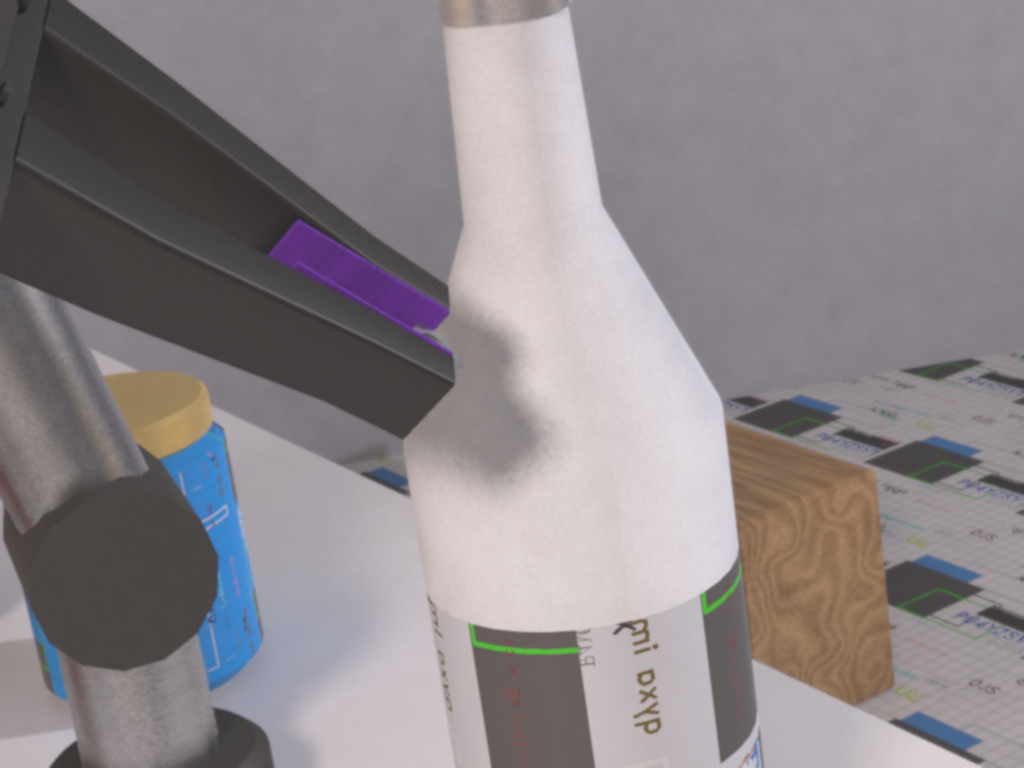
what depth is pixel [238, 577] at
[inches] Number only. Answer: 33.0
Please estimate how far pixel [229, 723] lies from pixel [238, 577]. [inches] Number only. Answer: 4.5
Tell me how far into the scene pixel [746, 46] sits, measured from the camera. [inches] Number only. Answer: 129.1
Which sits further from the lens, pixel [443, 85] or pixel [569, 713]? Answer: pixel [443, 85]
